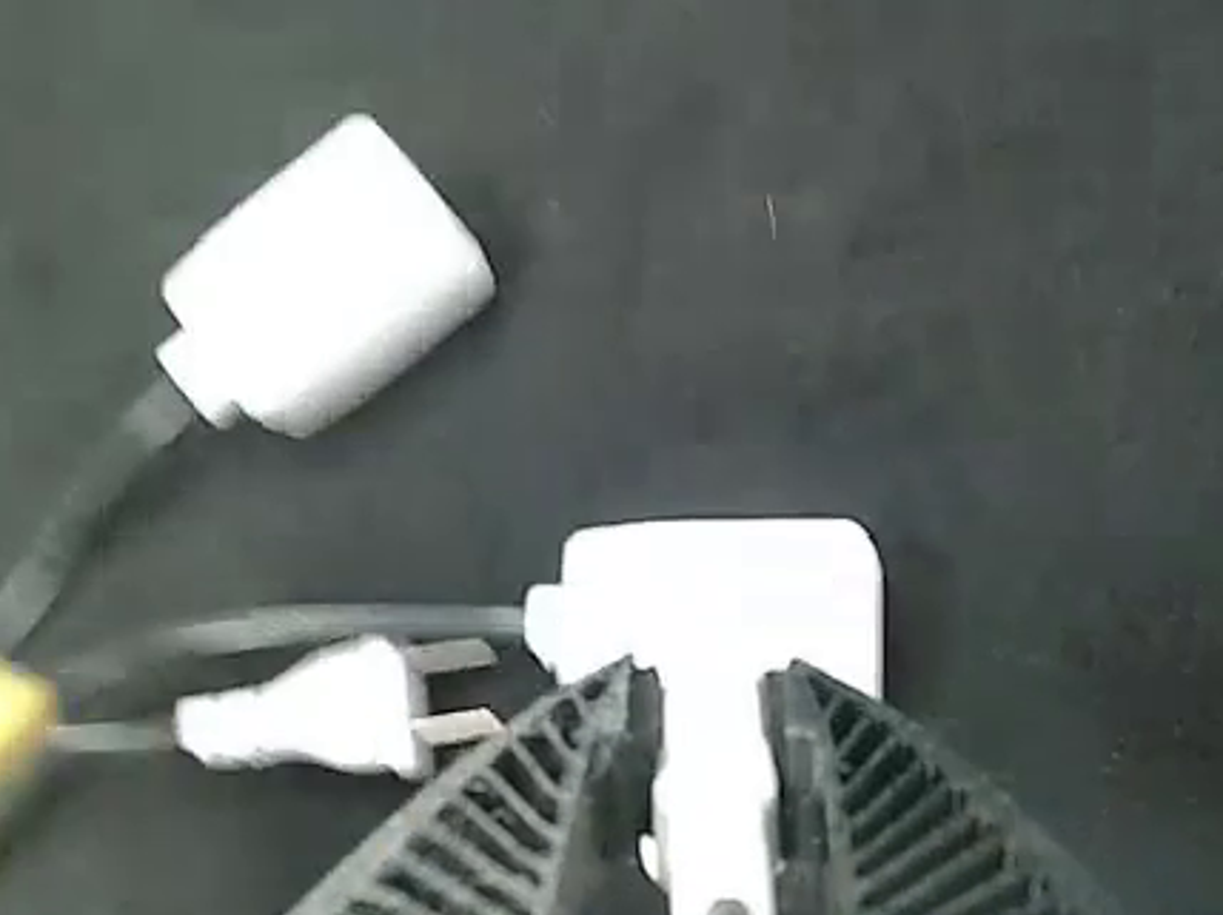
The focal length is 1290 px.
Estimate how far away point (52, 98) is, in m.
0.26
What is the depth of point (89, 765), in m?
0.23
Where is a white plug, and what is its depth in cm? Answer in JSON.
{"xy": [340, 272], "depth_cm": 22.3}
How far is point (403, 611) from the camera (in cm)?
22.8
